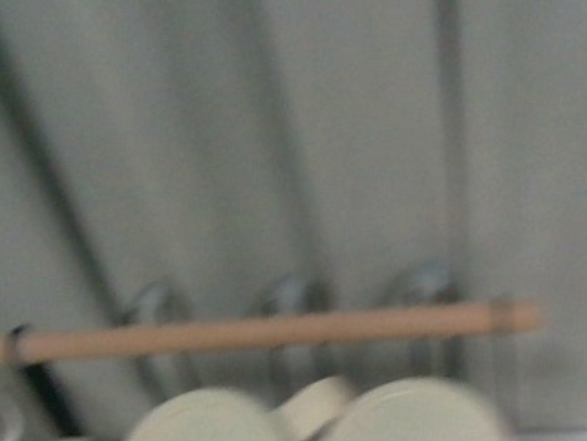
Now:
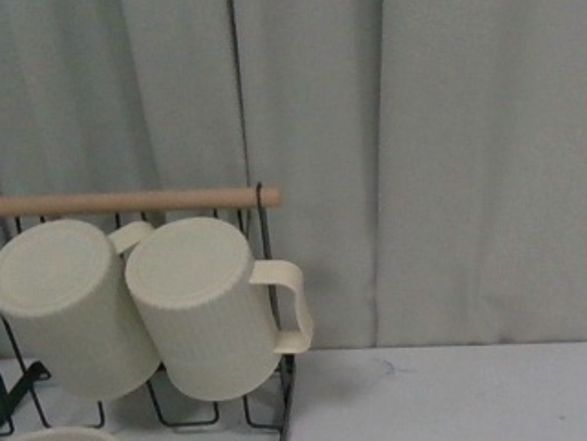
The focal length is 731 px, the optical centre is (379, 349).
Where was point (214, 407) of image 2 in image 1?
out of view
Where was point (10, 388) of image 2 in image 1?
out of view
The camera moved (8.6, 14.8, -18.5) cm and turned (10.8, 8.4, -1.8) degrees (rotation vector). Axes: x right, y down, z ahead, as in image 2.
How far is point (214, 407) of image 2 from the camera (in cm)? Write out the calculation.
Same point in image 1: out of view, so can't triangulate
Depth ≈ 54.7 cm
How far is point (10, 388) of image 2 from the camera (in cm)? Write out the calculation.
Same point in image 1: out of view, so can't triangulate
Depth ≈ 58.7 cm
